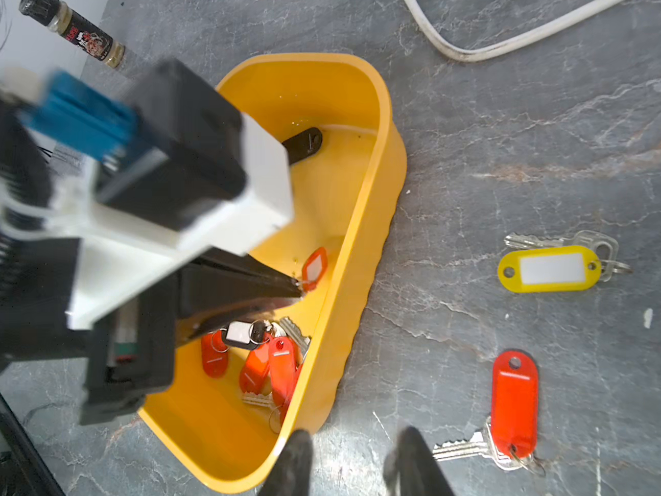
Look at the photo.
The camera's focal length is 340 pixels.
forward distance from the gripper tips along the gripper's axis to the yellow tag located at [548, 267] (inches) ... 4
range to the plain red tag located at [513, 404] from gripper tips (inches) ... 5
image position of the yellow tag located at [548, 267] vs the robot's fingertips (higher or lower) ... higher
